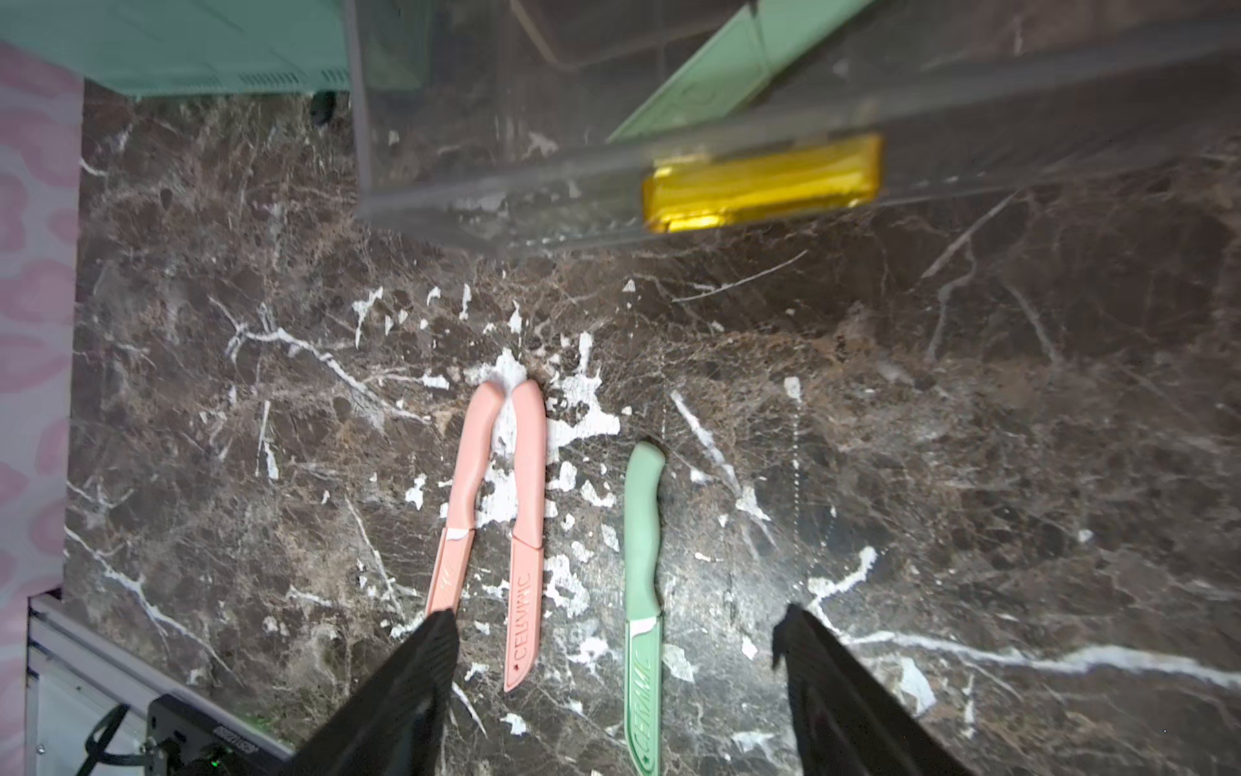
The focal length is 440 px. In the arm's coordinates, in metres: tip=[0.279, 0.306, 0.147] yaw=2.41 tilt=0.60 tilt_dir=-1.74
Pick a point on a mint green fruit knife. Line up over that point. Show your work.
Mint green fruit knife: pixel (644, 628)
Spot straight below the gripper: (708, 505)
Offset right in the picture ≈ -0.034 m
Offset up in the picture ≈ -0.063 m
Picture right, in the arm's axes = (cos(yaw), sin(yaw)) = (cos(2.41), sin(2.41)) = (-0.744, 0.668)
Picture up, in the arm's axes = (-sin(yaw), cos(yaw)) = (-0.668, -0.744)
Move = offset right × picture right + offset up × picture up = -0.034 × (-0.744, 0.668) + (-0.063) × (-0.668, -0.744) = (0.067, 0.024) m
Target = tip + move = (0.279, 0.306) + (0.067, 0.024) = (0.346, 0.330) m
Distance to move = √(0.067² + 0.024²) = 0.071 m
Lined up before moving (within 0.02 m)? 0.071 ≥ 0.02, so no
